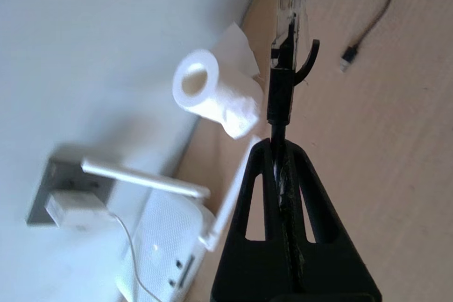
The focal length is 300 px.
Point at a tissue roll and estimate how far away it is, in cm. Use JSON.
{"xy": [215, 93], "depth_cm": 34.8}
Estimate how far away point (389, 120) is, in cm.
32.2
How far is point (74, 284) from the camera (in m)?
0.446
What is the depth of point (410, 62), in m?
0.315
